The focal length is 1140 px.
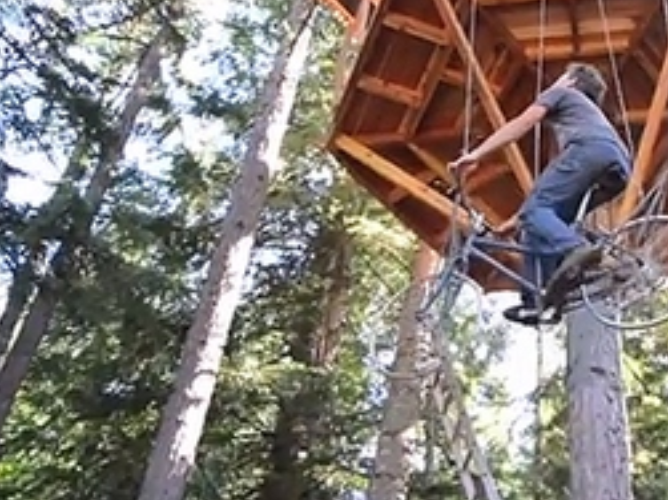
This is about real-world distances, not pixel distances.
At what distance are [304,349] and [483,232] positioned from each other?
24.5 ft

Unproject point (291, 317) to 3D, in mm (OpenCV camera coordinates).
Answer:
(-457, 754, 12880)

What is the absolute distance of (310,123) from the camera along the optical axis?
12.6m

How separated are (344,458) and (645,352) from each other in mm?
3337

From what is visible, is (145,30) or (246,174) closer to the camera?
(246,174)

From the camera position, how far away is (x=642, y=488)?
9726 mm

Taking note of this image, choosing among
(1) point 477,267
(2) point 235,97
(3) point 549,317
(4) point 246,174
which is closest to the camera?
(3) point 549,317

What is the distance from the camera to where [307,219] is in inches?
510

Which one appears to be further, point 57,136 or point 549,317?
point 57,136

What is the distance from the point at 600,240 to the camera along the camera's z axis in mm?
4936

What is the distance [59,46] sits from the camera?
9.68 metres

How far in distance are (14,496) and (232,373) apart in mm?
4380

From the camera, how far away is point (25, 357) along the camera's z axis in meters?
11.9

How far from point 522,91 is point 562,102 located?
3.04 metres

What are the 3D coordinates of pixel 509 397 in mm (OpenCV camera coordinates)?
(2198, 1857, 14147)

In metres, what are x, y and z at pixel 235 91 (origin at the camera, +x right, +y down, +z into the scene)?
(-1.18, -1.93, 14.15)

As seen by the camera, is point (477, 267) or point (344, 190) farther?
point (344, 190)

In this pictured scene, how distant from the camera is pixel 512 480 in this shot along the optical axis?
45.9 feet

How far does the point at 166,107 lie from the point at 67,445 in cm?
422

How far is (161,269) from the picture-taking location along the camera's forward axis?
12.4 meters

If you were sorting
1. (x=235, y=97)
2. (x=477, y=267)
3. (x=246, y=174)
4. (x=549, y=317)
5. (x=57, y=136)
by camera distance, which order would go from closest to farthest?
(x=549, y=317)
(x=477, y=267)
(x=246, y=174)
(x=57, y=136)
(x=235, y=97)

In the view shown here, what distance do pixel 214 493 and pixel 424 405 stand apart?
2406 millimetres

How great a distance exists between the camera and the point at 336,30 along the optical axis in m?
13.8
